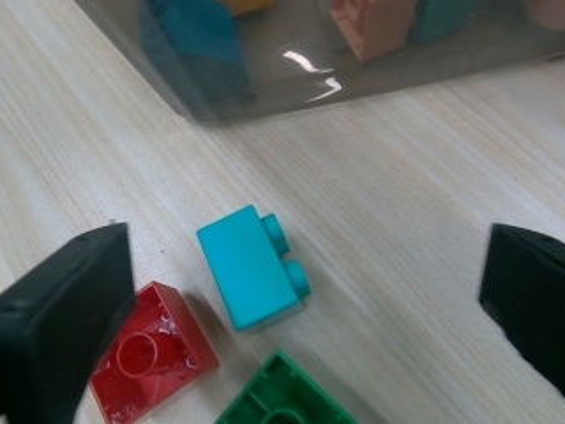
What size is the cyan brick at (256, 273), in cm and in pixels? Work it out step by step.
Actual size ≈ 3.1 cm
Endpoints: (230, 216), (276, 314)
Apparent size = sqrt((276 - 230)^2 + (314 - 216)^2) = 108 px
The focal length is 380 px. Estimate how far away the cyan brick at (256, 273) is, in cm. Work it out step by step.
Depth = focal length * actual size / apparent size = 380 * 3.1 / 108 = 10.9 cm
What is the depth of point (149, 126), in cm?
16.6
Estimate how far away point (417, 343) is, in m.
0.12
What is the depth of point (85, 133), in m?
0.17
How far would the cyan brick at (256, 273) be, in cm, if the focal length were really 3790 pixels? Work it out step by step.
Depth = focal length * actual size / apparent size = 3790 * 3.1 / 108 = 108.8 cm
